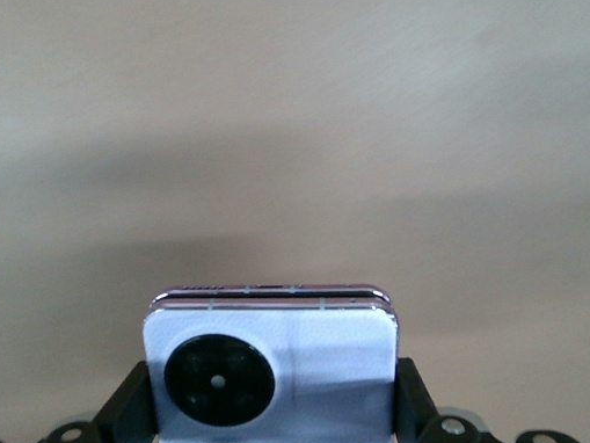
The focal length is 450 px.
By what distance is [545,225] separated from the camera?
28.2cm

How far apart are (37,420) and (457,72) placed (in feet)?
1.17

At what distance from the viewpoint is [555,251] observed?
286 millimetres

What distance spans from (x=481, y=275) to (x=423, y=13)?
16.7 cm

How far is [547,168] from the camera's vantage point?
0.27 m

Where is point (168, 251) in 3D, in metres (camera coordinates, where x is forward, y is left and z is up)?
(0.285, 0.079, -0.018)

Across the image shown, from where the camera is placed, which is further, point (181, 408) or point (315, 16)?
point (315, 16)

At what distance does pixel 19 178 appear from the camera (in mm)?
273

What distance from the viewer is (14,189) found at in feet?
0.90

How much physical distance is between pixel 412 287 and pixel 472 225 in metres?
0.06

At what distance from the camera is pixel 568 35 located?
0.26 metres

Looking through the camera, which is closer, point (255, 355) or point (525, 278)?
point (255, 355)

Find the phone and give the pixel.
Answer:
(274, 375)

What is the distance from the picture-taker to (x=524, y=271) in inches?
11.40

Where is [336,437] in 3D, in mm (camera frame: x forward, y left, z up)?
(142, -13, -68)

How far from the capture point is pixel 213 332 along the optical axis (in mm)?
134

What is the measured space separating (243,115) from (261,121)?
1.1 centimetres

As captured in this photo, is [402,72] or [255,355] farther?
[402,72]
